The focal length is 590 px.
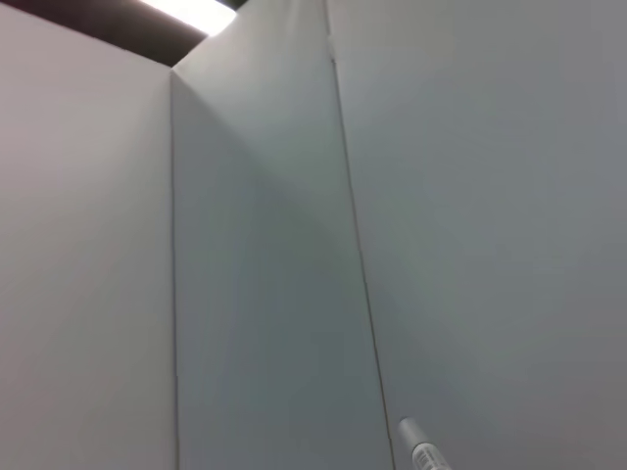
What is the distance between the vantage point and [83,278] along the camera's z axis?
0.940 meters

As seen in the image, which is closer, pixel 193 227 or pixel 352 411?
pixel 352 411

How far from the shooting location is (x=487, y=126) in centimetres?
65.7

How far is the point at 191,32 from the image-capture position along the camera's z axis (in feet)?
11.474

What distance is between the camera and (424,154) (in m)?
0.716

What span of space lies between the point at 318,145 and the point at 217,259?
0.876 feet

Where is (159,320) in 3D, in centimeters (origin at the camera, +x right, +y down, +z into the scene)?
(-27.3, 14.3, 100.8)

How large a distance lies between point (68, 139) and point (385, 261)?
60.7cm

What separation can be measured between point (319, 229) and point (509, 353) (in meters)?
0.332

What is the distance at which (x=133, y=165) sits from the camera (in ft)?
3.553

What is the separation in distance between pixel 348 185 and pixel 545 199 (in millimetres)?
285

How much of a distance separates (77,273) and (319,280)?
402mm

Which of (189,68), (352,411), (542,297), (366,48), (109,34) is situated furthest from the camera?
(109,34)

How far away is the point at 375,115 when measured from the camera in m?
0.793

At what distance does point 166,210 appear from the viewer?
1.100m

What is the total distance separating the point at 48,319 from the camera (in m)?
0.878

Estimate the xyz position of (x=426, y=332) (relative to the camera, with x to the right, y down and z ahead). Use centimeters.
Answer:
(11.7, 10.6, 65.4)

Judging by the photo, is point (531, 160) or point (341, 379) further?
point (341, 379)

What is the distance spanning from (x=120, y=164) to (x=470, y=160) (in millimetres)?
660

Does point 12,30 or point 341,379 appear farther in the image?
point 12,30

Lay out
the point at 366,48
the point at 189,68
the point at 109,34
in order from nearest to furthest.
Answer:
the point at 366,48 → the point at 189,68 → the point at 109,34

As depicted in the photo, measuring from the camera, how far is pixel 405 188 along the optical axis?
2.387 feet

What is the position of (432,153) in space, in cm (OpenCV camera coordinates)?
(13.4, -9.9, 70.7)
